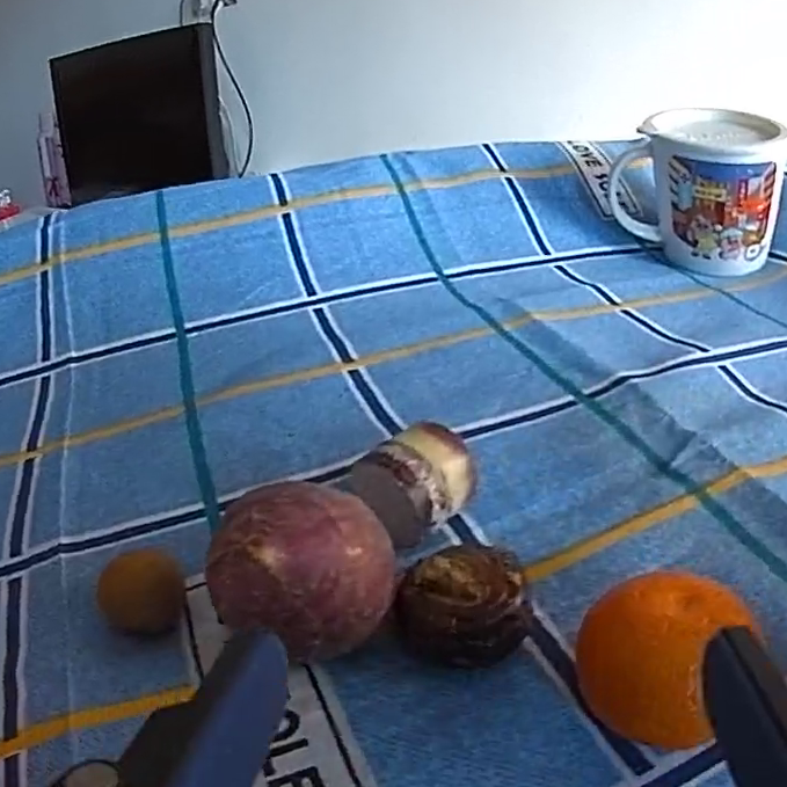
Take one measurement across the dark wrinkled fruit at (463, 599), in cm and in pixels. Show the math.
Real size: about 3.4 cm
Opposite edges: (457, 668), (469, 545)
Size in the image = sqrt((469 - 457)^2 + (668 - 545)^2) = 124 px
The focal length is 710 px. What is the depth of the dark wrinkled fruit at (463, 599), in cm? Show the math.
Depth = focal length * real size / size in the image = 710 * 3.4 / 124 = 19.5 cm
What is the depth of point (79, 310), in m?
0.343
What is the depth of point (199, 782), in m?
0.077
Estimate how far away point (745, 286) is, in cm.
42.6
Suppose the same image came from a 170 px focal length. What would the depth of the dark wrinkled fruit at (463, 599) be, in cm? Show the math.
Depth = focal length * real size / size in the image = 170 * 3.4 / 124 = 4.7 cm
